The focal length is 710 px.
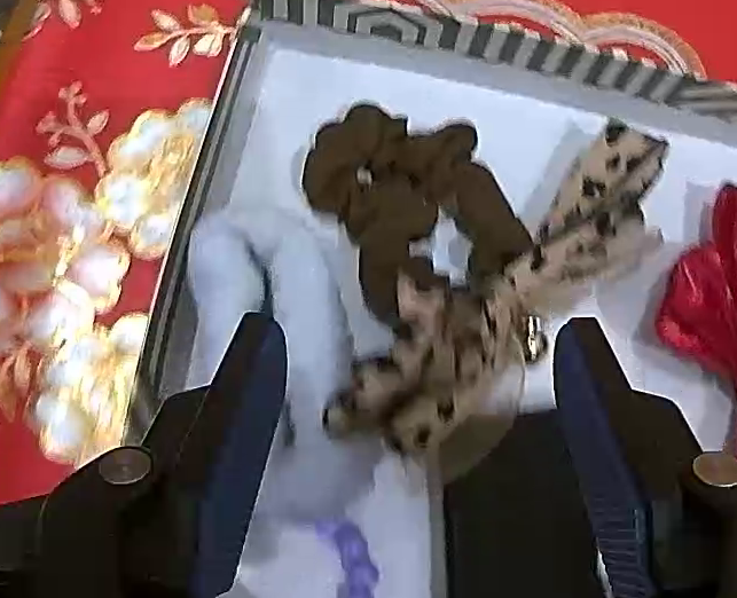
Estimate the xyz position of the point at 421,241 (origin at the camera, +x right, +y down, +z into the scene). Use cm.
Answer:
(1.5, -1.7, 20.7)

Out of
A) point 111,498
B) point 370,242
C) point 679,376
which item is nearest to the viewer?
point 111,498

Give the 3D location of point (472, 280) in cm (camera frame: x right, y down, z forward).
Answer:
(3.1, -0.5, 20.8)

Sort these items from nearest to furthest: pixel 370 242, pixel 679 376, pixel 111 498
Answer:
pixel 111 498 → pixel 370 242 → pixel 679 376

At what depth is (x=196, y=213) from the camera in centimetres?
19.6

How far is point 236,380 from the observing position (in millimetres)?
105

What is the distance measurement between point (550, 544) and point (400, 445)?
0.055 meters

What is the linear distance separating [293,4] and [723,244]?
163 millimetres

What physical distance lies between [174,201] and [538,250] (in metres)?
0.117

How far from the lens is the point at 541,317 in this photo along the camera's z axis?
0.725 ft

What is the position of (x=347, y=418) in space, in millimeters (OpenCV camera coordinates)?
(-5, 27, 160)

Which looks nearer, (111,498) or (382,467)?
(111,498)

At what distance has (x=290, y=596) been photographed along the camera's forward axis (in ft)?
0.656

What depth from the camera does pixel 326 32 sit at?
0.224m

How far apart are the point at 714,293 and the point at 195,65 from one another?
193 mm

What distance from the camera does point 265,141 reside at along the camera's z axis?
23.0 cm

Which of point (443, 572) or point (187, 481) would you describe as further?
point (443, 572)

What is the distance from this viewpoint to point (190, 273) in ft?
0.600

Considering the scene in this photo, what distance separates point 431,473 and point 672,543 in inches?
5.47

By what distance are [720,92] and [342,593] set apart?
0.203 meters

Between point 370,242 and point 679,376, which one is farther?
point 679,376

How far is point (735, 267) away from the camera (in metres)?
0.211

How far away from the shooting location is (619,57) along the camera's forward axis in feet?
0.681
